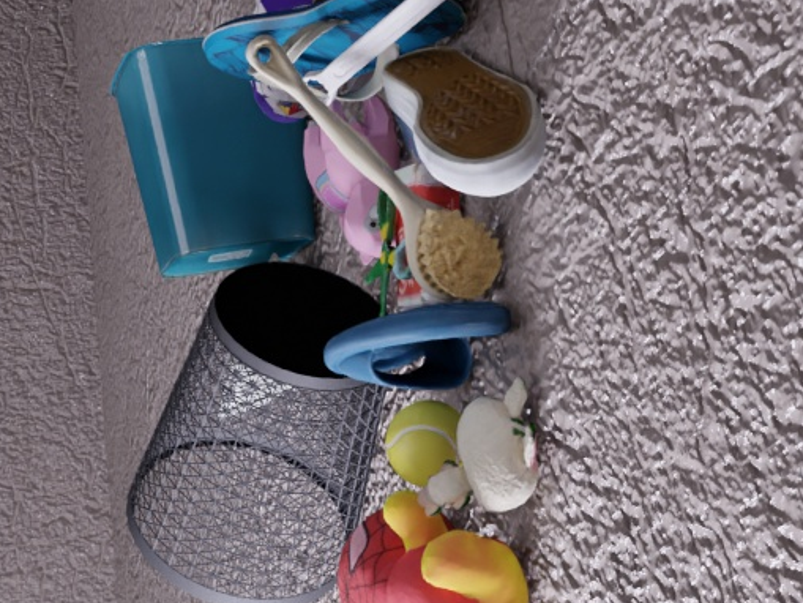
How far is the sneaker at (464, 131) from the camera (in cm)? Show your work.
Opposite edges: (385, 101), (539, 101)
True span across the line of sight ≈ 10.8 cm
Apparent span = 539 - 385 = 154 px
Focal length ≈ 1450 px
Distance = focal length · true span / apparent span = 1450 · 10.8 / 154 = 101.7 cm
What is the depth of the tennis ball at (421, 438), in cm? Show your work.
Opposite edges: (420, 399), (420, 486)
True span across the line of sight ≈ 6.5 cm
Apparent span = 486 - 399 = 87 px
Distance = focal length · true span / apparent span = 1450 · 6.5 / 87 = 108.3 cm
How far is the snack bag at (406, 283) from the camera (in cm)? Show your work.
Opposite edges: (417, 163), (412, 307)
True span across the line of sight ≈ 11.2 cm
Apparent span = √((417 - 412)² + (307 - 163)²) = 144 px
Distance = focal length · true span / apparent span = 1450 · 11.2 / 144 = 112.8 cm
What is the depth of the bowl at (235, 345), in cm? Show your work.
Opposite edges: (230, 274), (250, 408)
True span across the line of sight ≈ 13.8 cm
Apparent span = √((250 - 230)² + (408 - 274)²) = 135 px
Distance = focal length · true span / apparent span = 1450 · 13.8 / 135 = 148.2 cm
